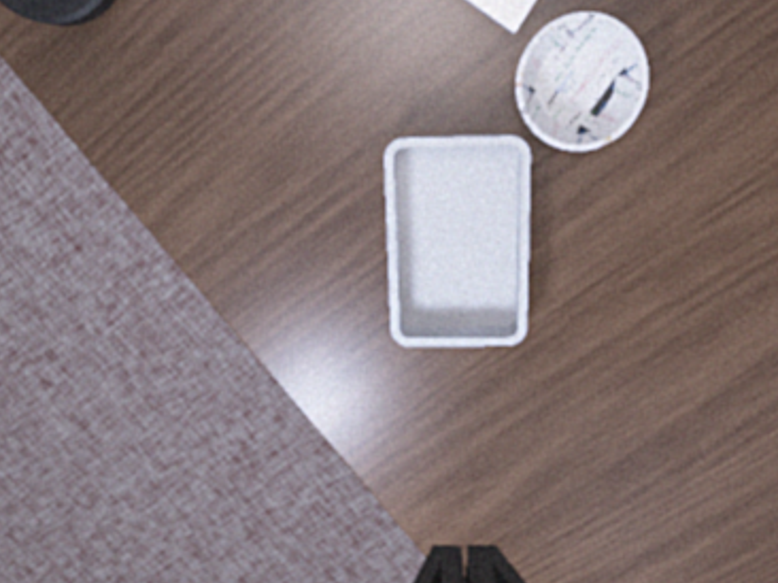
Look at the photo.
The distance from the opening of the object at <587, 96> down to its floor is 0.022 m.
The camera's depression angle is 75 deg.
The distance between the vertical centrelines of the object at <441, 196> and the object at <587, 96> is 0.119 m.
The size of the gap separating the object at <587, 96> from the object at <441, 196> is 0.008 m.
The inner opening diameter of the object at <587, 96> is 0.070 m.
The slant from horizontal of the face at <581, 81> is 0 deg.
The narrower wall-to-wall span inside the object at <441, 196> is 0.078 m.
